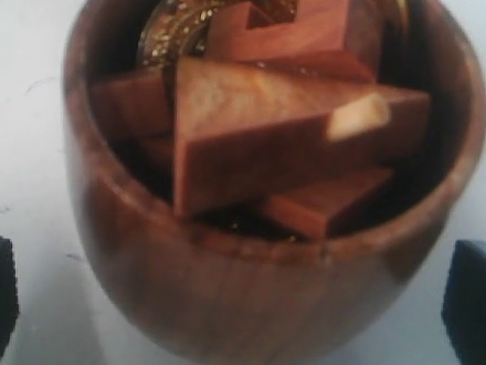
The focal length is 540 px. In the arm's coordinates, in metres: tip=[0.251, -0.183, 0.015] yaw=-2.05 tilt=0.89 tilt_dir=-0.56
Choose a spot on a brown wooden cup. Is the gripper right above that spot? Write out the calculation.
Brown wooden cup: pixel (270, 248)
Spot straight below the gripper: (231, 267)
Gap right in the picture ~ -0.002 m
Gap up in the picture ~ -0.011 m (measured parallel to the ground, though from here the point appears above the landing spot)
Picture right, in the arm's axes = (cos(yaw), sin(yaw)) = (cos(-2.05), sin(-2.05)) = (-0.461, -0.887)
Picture up, in the arm's axes = (-sin(yaw), cos(yaw)) = (0.887, -0.461)
Move = gap right * picture right + gap up * picture up = -0.002 * (-0.461, -0.887) + (-0.011) * (0.887, -0.461) = (-0.009, 0.007) m
Target = tip + move = (0.251, -0.183) + (-0.009, 0.007) = (0.242, -0.176) m
Length of the move = sqrt((-0.009)**2 + 0.007**2) = 0.011 m
Lined up (within 0.02 m)? 0.011 < 0.02, so yes
